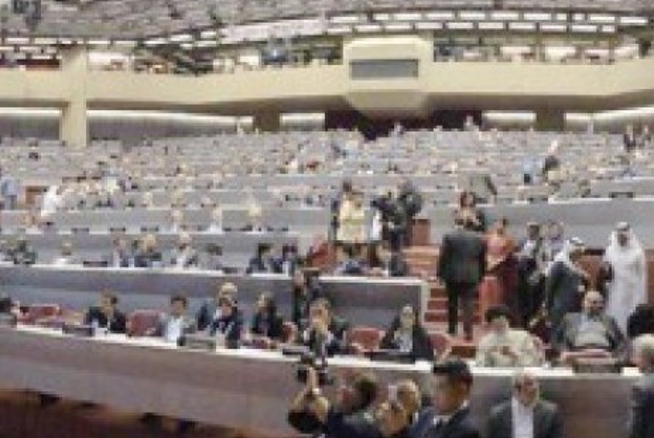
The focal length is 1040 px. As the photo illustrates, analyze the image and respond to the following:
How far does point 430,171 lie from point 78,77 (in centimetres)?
2096

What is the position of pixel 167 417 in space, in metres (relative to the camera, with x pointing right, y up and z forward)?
(-1.21, -1.51, 7.83)

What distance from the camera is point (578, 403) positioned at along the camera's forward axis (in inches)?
239

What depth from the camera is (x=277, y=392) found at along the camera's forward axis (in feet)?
22.3

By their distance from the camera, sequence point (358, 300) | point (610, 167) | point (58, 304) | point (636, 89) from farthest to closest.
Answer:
point (636, 89) > point (610, 167) > point (58, 304) > point (358, 300)

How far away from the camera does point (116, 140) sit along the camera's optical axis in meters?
39.0

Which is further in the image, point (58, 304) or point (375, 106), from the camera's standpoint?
point (375, 106)

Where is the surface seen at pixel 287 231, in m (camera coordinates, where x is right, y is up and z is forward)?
(-0.54, -0.16, 14.24)

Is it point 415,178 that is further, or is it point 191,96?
point 191,96

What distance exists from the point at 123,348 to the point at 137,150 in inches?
957

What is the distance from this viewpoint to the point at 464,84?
115 feet

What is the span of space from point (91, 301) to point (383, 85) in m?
23.4

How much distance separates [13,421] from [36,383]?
0.50 meters

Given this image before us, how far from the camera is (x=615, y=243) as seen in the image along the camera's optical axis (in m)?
9.15

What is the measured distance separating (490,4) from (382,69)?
4.07 meters

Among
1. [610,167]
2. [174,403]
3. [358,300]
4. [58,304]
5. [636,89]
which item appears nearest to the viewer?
[174,403]

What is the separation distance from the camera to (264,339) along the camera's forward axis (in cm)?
760

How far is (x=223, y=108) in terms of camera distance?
40.1 metres

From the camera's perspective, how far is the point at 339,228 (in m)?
12.6

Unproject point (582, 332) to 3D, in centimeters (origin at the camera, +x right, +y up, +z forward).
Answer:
(179, -80, 736)

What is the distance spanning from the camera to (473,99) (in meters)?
36.6

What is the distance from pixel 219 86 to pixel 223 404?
105 feet
